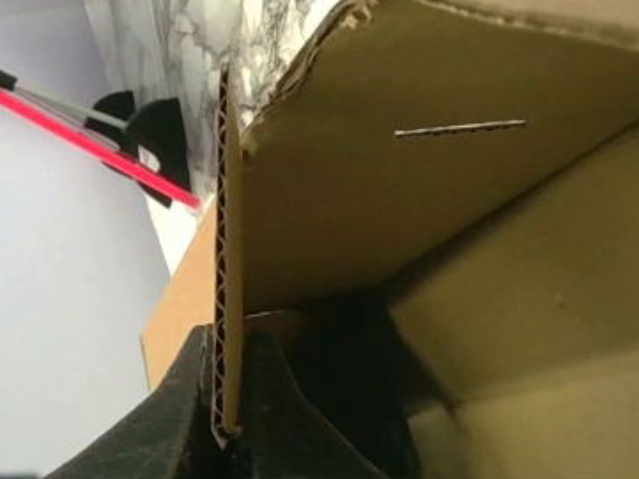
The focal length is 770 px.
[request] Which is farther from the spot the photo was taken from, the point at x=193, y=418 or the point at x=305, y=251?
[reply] point at x=305, y=251
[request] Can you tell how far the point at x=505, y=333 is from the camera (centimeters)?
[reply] 23.0
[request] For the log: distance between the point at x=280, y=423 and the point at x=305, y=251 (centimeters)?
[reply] 12.2
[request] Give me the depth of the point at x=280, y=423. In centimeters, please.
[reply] 9.5
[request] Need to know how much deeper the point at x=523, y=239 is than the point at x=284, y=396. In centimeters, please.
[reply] 10.9
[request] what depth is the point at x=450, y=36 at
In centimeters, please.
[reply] 11.2
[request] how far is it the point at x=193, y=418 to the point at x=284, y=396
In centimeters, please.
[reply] 1.4
